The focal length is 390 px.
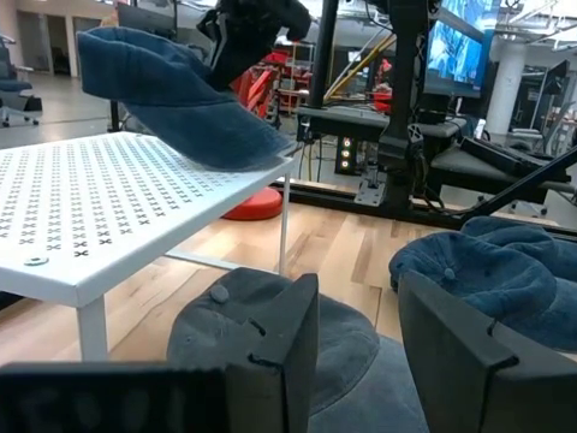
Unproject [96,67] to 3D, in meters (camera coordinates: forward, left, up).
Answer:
(0.344, 0.161, 0.125)

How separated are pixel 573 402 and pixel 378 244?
0.571 m

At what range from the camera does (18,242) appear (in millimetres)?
204

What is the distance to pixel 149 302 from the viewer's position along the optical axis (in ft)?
1.417

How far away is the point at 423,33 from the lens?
0.616m

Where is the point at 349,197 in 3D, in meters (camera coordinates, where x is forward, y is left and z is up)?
(0.771, -0.123, 0.037)

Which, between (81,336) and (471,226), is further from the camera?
(471,226)

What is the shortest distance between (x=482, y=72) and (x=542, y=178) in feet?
2.127

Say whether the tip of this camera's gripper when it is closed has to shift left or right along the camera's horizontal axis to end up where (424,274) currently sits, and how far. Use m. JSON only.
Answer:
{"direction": "right", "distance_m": 0.141}

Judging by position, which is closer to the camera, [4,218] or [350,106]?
[4,218]

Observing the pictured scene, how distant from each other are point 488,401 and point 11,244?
21.9 cm

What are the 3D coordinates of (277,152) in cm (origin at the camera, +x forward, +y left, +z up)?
(38.8, 1.0, 6.3)

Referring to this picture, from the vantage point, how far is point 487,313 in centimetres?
38.4

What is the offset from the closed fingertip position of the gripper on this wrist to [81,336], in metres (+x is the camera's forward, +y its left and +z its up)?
(0.079, 0.115, -0.035)

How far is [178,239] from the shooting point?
0.239 m

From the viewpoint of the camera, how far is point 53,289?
17.5 centimetres

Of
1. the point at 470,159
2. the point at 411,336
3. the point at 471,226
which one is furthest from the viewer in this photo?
the point at 470,159

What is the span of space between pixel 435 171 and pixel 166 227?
2.548 feet

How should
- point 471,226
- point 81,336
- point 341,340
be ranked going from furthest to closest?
point 471,226, point 341,340, point 81,336

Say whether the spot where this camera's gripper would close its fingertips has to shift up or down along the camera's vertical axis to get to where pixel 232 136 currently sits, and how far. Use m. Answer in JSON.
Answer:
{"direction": "up", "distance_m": 0.092}

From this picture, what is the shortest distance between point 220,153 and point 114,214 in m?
0.128

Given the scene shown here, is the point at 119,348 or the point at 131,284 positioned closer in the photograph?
the point at 119,348

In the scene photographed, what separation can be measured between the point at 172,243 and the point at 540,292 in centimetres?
37.3

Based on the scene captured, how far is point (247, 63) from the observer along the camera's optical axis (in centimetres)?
41.5

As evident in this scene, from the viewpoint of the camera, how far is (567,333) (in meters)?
0.380

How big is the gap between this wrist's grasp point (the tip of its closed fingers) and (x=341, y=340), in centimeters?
20.4

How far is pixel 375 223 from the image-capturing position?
27.23 inches
